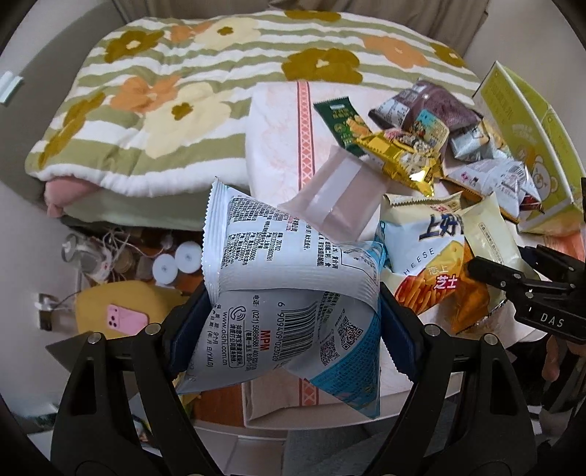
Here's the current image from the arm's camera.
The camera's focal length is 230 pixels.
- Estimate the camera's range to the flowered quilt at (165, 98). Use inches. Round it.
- 19 inches.
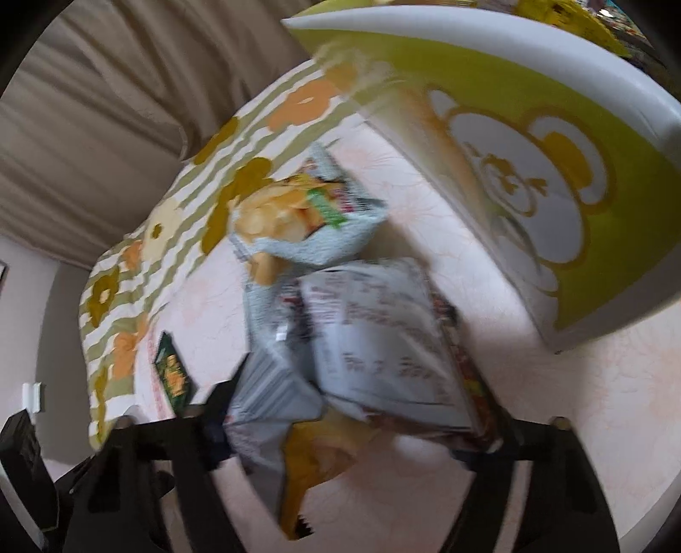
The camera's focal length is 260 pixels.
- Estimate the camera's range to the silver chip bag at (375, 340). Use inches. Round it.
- 3 inches.
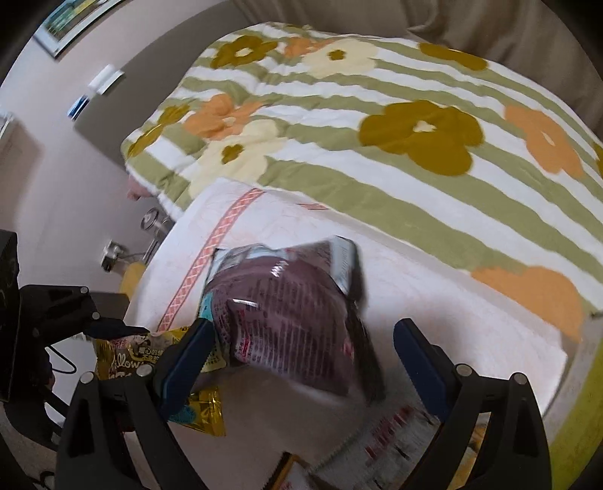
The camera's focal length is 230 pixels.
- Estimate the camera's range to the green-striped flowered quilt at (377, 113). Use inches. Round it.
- 17 inches.
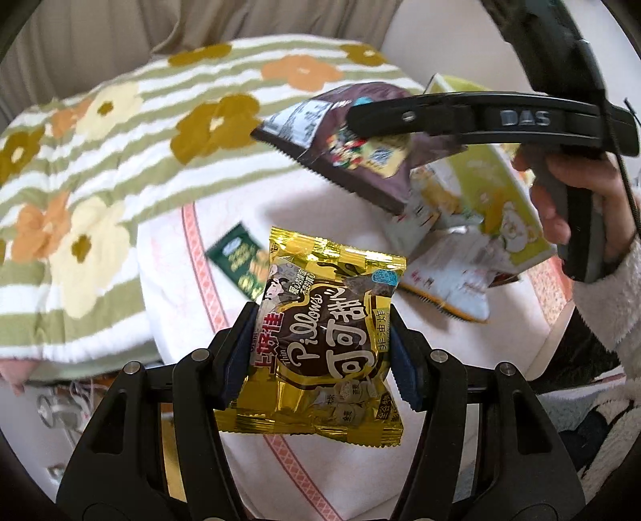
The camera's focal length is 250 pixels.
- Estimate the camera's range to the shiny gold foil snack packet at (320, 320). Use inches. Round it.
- 4 inches.
